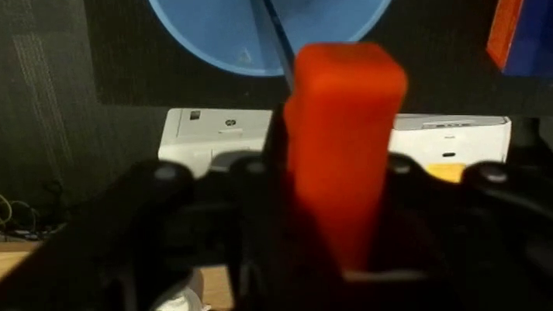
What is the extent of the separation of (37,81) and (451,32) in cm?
113.8

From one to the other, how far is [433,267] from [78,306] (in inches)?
2.22

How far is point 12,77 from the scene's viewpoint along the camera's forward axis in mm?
1264

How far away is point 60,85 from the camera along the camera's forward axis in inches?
50.18

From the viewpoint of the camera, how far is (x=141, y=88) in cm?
36.1

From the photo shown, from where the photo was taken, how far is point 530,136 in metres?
1.342

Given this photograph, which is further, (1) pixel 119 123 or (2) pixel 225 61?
(1) pixel 119 123

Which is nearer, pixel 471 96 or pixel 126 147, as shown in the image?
pixel 471 96

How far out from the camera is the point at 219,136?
3.489 feet

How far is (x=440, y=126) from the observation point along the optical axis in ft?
3.273

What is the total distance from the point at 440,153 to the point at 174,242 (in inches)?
37.54

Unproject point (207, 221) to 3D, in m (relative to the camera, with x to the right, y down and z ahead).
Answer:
(-0.014, 0.014, 0.118)

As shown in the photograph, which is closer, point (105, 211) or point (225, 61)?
point (105, 211)

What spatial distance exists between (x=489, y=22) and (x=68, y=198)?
1287 millimetres

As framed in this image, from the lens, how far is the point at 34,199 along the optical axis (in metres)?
1.426

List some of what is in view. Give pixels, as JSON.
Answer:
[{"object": "thin dark shaft", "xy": [272, 19]}]

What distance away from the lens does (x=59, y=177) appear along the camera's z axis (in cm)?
139.3

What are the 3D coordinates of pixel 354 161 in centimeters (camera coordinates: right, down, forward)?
(1.5, 0.1, 11.7)
